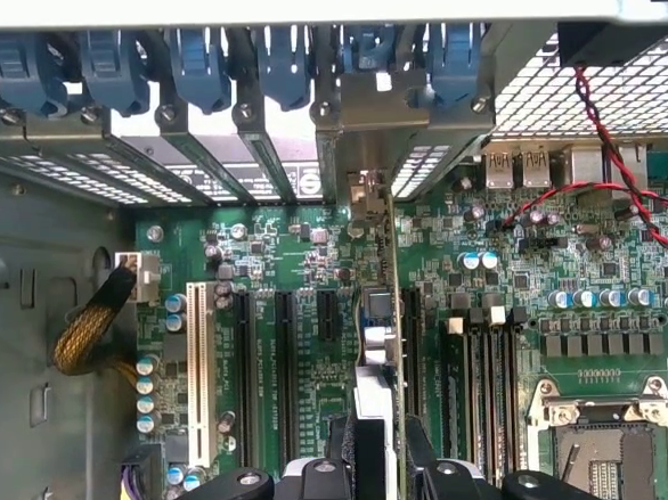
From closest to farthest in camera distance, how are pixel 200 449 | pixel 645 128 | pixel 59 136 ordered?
pixel 59 136
pixel 645 128
pixel 200 449

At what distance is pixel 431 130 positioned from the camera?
0.393 feet

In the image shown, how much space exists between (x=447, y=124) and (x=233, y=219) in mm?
137

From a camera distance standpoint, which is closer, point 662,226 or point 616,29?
point 616,29

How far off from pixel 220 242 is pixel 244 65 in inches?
4.91

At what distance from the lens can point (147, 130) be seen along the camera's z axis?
122mm

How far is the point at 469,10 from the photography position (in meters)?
0.077

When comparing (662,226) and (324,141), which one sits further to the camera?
(662,226)

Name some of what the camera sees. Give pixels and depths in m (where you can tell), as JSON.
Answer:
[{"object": "gpu", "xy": [377, 327]}, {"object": "blue clips", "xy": [198, 63], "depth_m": 0.104}, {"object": "motherboard", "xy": [307, 314], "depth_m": 0.224}]

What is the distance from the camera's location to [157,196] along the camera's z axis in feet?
0.657

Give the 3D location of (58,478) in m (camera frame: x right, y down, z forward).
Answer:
(-0.106, 0.088, 0.170)

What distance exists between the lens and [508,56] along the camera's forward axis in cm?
12.2

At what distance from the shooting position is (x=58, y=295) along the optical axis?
0.175 metres

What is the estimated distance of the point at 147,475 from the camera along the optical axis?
7.96 inches

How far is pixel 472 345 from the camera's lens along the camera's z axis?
0.712 ft

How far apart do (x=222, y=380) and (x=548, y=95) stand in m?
0.187

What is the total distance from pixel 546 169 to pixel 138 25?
0.191m

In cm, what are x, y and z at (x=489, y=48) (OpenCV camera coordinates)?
(4.0, -5.2, 11.6)
